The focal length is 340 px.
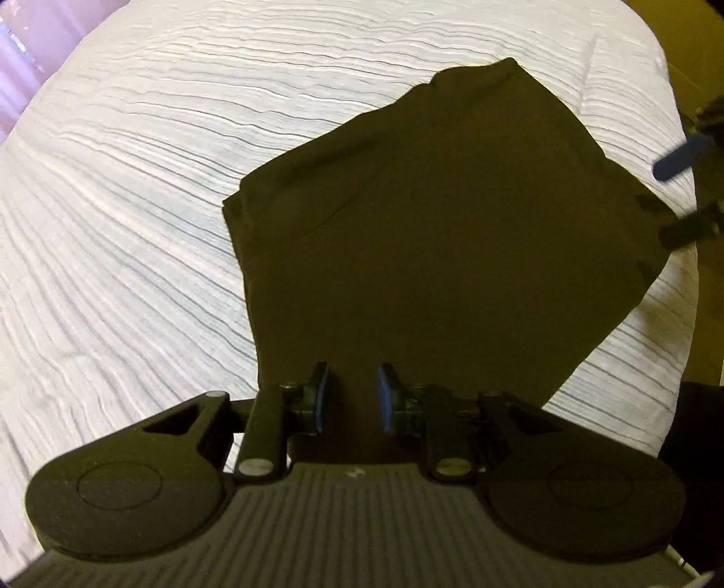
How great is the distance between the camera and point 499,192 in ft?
0.655

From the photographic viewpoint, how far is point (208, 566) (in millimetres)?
34

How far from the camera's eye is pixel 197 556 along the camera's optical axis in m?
0.035

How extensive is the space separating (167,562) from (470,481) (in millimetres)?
56

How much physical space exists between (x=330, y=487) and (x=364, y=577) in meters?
0.021

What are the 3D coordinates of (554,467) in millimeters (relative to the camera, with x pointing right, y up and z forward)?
(39, -34, 55)

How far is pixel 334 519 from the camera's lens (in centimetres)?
4.7

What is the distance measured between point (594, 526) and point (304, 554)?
1.92 inches

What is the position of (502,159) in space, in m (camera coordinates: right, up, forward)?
(0.097, 0.099, 0.203)

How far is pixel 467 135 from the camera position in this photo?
21.1cm

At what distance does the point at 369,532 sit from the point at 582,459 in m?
0.047

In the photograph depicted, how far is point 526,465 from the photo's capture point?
57 millimetres

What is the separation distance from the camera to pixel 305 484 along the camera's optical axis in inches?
2.22

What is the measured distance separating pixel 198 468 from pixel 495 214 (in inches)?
7.95

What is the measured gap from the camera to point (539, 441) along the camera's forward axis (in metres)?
0.065

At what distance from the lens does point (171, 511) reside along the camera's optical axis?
0.140 ft

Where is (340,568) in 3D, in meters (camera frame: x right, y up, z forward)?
(-0.003, -0.038, 0.037)
